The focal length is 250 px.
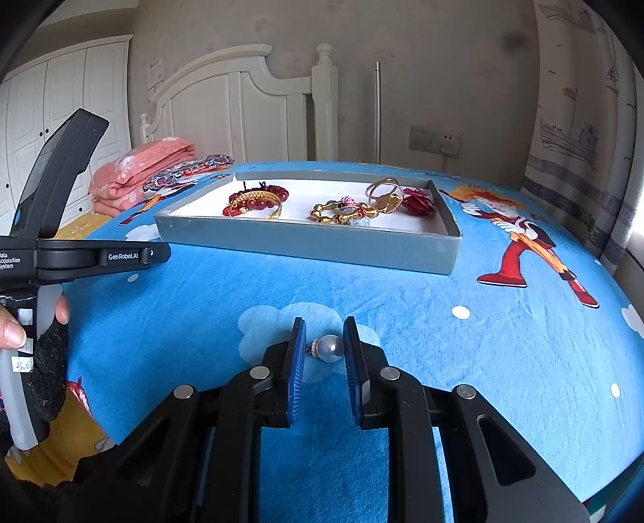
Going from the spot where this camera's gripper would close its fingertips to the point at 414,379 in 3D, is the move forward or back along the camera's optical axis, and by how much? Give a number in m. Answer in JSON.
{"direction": "back", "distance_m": 0.059}

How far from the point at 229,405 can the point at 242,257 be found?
0.159m

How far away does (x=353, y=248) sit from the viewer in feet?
0.593

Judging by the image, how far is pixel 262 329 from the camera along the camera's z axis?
13.8cm

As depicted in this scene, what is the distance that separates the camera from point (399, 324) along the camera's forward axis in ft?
0.451

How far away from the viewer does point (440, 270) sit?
17.3 centimetres

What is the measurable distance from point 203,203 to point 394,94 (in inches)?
29.29

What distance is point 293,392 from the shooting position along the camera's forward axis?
7.1 centimetres

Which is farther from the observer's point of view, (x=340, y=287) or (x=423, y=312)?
(x=340, y=287)

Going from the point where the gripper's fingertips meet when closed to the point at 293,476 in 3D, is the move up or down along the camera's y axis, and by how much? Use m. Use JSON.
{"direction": "down", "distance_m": 0.045}

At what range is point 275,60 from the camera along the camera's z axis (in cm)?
75.8

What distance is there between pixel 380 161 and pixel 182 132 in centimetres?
116.2

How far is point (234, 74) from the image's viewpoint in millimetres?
812

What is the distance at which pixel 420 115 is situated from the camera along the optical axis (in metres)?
0.675

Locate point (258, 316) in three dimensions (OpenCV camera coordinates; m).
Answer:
(-0.040, 0.031, 0.147)

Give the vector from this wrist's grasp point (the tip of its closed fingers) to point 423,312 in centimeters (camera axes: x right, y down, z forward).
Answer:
(6.1, -0.7, 1.5)

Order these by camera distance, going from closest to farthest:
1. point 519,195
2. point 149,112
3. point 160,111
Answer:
1. point 519,195
2. point 160,111
3. point 149,112

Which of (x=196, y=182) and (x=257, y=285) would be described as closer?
(x=257, y=285)

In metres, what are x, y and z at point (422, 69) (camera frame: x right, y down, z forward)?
(0.328, -0.652, 0.581)

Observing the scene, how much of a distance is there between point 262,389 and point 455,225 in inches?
7.10

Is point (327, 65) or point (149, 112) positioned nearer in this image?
point (327, 65)

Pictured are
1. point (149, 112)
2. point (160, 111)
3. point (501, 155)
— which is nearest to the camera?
point (501, 155)

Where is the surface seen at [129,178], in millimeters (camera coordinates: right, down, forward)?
(-870, -392, 806)

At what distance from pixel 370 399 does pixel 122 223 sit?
0.444m

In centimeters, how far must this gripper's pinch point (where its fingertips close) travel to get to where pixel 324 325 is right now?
1.1

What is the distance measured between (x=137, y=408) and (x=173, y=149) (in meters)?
1.333

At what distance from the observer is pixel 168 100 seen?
1.046m
